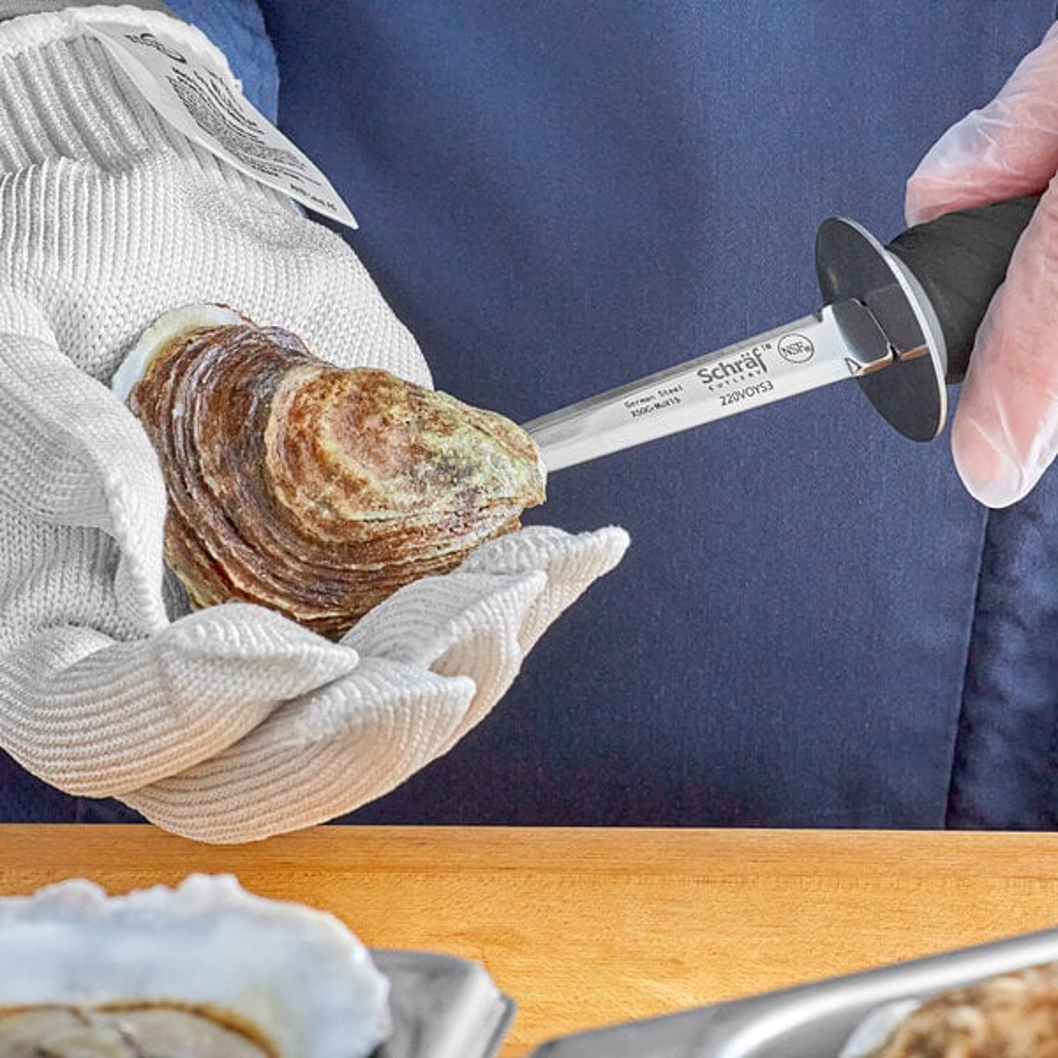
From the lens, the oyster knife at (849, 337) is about 0.460 meters away.
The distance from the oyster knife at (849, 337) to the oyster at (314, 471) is 0.118 meters.
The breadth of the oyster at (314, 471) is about 0.049 meters.
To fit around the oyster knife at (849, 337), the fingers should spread 0.048 meters.
